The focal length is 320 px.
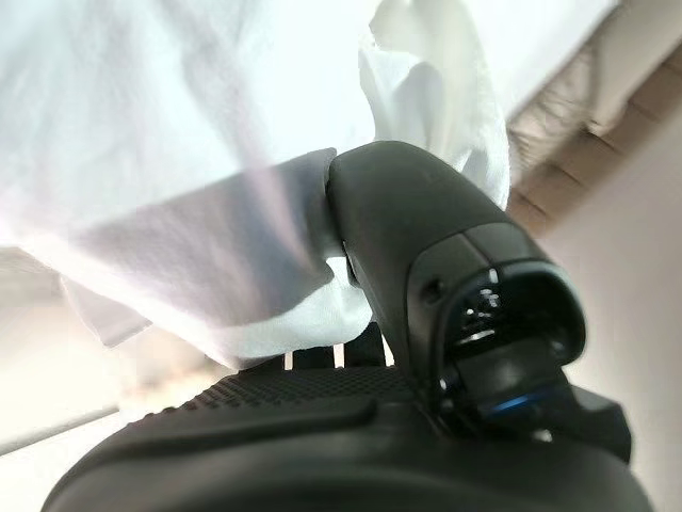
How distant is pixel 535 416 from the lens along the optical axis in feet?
0.162

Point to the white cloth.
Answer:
(182,192)

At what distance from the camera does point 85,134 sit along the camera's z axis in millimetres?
95
